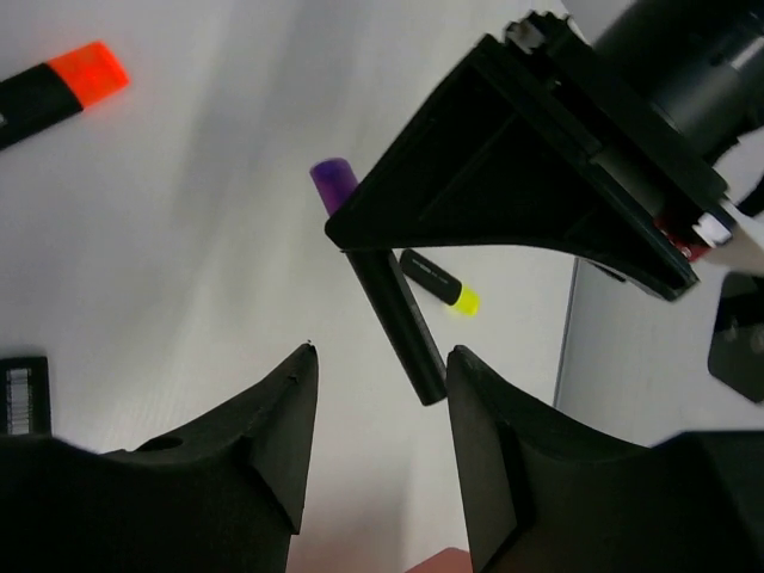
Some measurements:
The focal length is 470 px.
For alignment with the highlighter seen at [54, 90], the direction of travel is left.
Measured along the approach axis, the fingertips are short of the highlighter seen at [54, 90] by 0.158 m.
